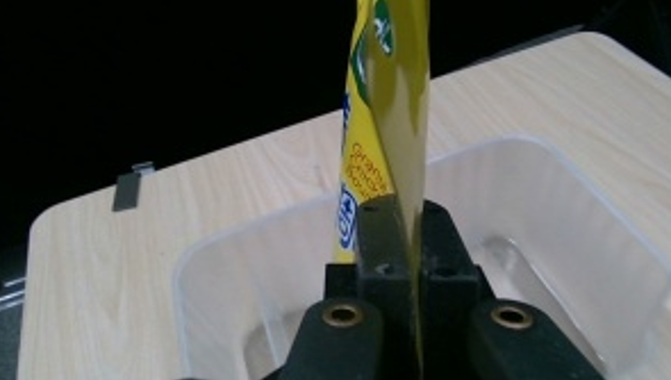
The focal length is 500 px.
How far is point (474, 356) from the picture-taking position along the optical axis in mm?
68

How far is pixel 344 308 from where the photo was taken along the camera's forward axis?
0.234 feet

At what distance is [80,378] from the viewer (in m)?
0.336

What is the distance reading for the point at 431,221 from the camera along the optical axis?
0.313ft

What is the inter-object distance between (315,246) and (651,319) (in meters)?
0.190

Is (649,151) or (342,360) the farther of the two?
(649,151)

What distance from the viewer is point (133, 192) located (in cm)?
45.3

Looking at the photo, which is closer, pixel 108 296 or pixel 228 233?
pixel 228 233

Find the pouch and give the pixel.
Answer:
(383, 96)

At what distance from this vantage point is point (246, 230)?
11.34 inches

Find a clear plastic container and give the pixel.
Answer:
(594, 221)

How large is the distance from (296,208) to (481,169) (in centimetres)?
12.4

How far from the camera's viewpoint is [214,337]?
299 millimetres

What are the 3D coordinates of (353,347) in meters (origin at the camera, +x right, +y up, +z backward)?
(0.002, -0.020, -0.063)

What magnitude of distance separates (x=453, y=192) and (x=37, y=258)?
34.3cm

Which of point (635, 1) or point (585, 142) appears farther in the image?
point (635, 1)

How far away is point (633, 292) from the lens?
0.851 feet

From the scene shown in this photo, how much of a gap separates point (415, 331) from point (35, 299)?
401 millimetres

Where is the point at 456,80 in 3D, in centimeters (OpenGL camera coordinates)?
(12.4, 11.2, -50.6)
